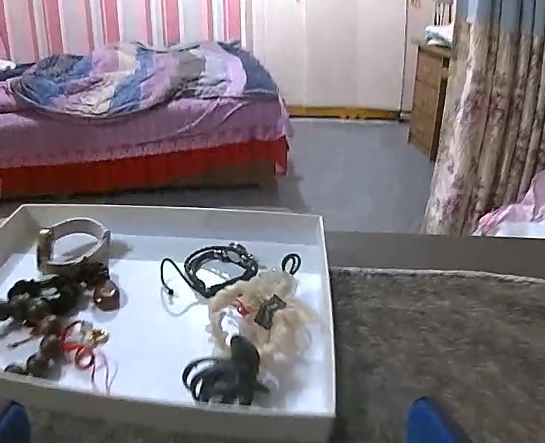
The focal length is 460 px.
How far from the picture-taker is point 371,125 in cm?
354.2

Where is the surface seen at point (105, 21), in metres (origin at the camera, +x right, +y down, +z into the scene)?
(-1.397, -1.779, 3.560)

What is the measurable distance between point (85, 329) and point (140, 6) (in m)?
3.846

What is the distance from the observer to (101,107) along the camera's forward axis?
204.3cm

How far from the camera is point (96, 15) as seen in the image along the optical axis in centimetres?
352.1

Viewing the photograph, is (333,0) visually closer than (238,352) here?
No

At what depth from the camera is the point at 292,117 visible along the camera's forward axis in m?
3.608

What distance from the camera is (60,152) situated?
2.081 meters

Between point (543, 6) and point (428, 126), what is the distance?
165.1 cm

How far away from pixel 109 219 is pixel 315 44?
3.294 meters

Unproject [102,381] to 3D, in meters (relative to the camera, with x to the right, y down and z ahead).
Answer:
(-0.121, 0.115, 0.302)

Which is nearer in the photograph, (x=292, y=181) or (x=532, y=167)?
(x=532, y=167)

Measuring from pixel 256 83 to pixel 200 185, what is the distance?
59.6 centimetres

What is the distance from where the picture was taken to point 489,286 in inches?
16.66

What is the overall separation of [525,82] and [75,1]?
3559 mm

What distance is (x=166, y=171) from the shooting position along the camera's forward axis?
2.225 metres

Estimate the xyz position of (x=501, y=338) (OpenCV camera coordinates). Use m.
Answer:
(0.203, 0.096, 0.359)

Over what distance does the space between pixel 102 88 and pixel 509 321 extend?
7.332ft

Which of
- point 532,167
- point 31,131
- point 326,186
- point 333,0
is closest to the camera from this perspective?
point 532,167

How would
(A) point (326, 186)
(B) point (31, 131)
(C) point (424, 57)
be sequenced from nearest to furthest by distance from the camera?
(B) point (31, 131), (A) point (326, 186), (C) point (424, 57)

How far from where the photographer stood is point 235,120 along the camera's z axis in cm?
212.7

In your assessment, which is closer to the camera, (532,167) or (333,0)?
(532,167)

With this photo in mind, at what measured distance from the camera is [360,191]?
96.17 inches
